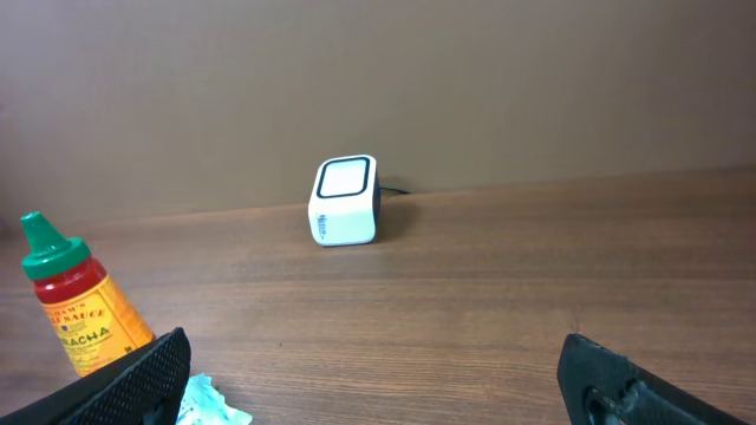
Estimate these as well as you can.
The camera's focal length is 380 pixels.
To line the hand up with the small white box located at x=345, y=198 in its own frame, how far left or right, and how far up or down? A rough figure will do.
It's 4 centimetres left and 12 centimetres down.
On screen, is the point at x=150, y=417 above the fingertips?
No.
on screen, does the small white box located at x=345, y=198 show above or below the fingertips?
The small white box located at x=345, y=198 appears above the fingertips in the photo.
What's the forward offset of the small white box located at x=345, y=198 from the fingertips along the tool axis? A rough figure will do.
That'd be 39 centimetres.
